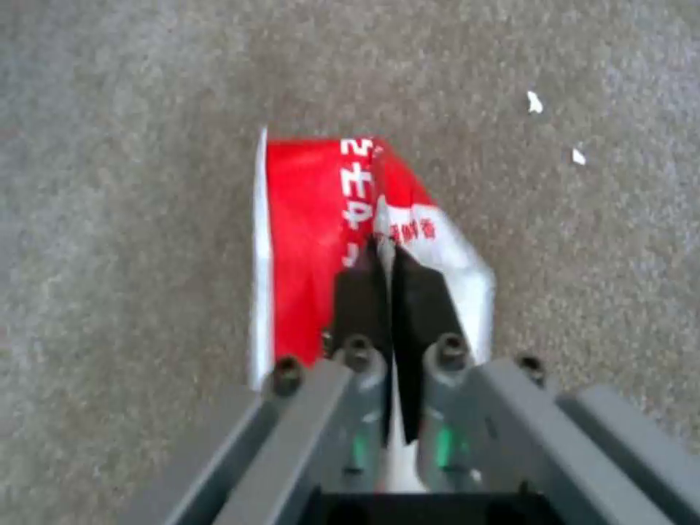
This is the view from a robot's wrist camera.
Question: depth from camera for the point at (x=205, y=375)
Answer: Approximately 0.163 m.

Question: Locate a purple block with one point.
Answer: No purple block in view, so I can't say.

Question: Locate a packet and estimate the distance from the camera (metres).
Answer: (x=306, y=240), 0.156 m

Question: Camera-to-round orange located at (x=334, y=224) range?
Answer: This photo doesn't show any round orange.

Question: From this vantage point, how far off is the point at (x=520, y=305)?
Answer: 0.171 m or so.

